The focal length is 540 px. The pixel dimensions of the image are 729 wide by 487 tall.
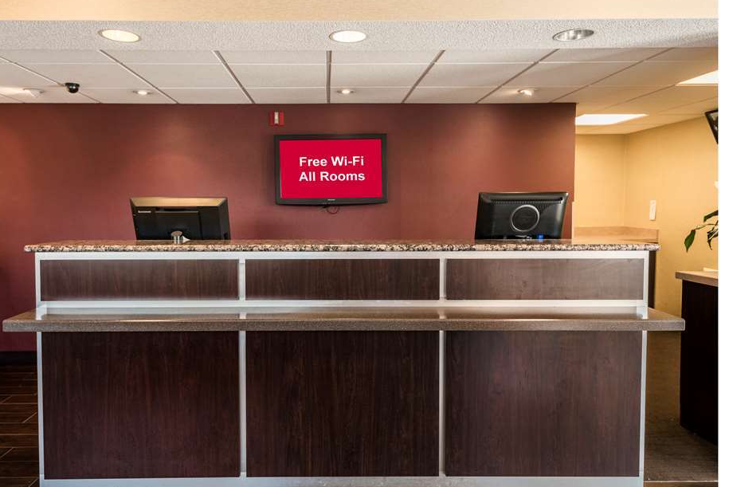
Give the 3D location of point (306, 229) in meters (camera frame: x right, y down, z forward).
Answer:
(-0.60, -0.15, 5.55)

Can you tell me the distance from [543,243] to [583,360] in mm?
608

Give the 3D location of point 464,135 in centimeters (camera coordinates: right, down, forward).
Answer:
(102, -109, 553)

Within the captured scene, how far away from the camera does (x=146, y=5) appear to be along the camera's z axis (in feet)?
8.40

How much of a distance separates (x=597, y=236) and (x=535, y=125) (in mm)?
2932

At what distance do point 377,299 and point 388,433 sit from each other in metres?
0.65

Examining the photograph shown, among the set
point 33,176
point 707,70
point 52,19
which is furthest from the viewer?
point 33,176

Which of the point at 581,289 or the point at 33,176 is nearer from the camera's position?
the point at 581,289

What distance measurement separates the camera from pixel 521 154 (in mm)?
5564

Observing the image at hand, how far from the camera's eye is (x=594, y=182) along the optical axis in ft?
25.1

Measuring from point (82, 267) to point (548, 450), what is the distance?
246 cm

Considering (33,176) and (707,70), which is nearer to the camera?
(707,70)

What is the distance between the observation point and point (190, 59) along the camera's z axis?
12.4ft

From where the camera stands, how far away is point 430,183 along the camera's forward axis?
219 inches

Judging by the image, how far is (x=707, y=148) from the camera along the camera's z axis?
604 centimetres

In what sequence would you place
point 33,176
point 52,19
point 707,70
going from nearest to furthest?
point 52,19
point 707,70
point 33,176

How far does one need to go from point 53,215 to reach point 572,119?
17.4 feet

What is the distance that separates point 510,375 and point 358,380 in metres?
0.73

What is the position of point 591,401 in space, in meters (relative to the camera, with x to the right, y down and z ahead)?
(1.10, 0.77, 2.64)

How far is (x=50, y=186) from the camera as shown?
5294 millimetres

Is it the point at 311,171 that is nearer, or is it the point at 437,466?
the point at 437,466

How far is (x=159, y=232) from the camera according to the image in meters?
3.20

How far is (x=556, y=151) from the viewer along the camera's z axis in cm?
558
